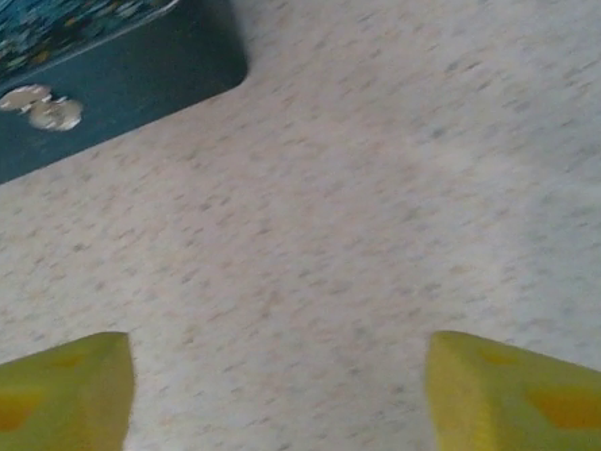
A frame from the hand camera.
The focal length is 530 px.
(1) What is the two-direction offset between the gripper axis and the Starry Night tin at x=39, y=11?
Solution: left 0.097m, up 0.032m
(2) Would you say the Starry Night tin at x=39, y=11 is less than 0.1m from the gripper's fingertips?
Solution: no
